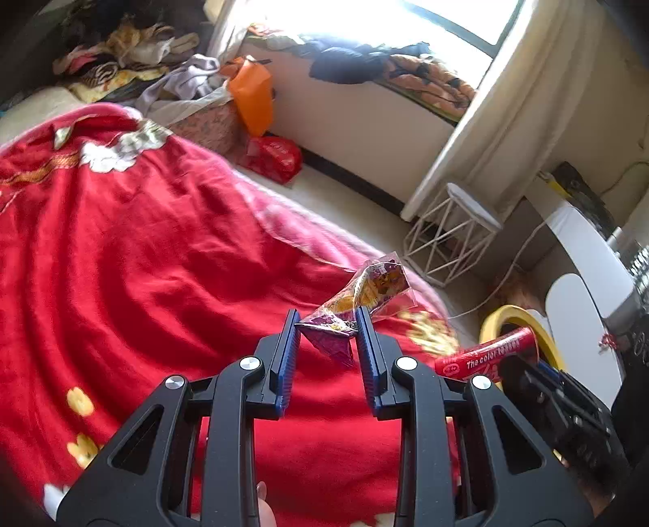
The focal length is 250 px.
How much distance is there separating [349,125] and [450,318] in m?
1.135

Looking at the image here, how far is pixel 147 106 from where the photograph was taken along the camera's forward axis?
79.9cm

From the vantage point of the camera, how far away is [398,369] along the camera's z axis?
7.5cm

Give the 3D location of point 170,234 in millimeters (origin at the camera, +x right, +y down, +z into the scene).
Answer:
(-125, -19, 174)

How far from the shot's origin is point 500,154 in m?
0.932

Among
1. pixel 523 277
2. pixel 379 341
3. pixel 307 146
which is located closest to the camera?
pixel 379 341

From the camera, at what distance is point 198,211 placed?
0.678ft

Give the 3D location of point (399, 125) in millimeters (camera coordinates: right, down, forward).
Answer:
(396, -701, 1143)

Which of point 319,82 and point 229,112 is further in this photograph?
point 319,82

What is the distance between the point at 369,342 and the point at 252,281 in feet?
0.422

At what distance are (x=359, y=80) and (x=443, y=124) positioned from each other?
1.597 feet

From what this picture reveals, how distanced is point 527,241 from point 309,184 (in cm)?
128.7

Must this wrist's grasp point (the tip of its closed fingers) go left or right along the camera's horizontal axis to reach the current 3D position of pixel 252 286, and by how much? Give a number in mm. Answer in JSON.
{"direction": "left", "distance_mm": 58}

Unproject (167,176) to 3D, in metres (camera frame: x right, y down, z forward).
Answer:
(-0.171, -0.089, 0.223)

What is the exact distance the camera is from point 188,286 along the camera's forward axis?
159mm

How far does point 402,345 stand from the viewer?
8.00 inches

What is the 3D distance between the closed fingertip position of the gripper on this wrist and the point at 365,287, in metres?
0.033

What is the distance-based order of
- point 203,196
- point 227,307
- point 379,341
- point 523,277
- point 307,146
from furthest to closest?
point 307,146 > point 523,277 > point 203,196 > point 227,307 > point 379,341

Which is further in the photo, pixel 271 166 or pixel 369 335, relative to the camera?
pixel 271 166

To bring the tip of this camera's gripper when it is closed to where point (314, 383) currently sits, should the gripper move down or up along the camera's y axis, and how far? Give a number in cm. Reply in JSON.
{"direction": "down", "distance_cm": 4.9}

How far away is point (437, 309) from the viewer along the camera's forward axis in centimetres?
28.6

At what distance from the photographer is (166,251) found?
16.7cm

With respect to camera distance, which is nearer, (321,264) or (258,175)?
(321,264)

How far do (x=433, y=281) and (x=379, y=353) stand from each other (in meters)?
1.168

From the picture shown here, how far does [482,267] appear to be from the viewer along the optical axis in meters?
1.291

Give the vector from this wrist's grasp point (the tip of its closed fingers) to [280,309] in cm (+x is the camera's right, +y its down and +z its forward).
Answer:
(-3.5, 0.6, 6.4)

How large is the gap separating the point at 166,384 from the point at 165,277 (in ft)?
0.395
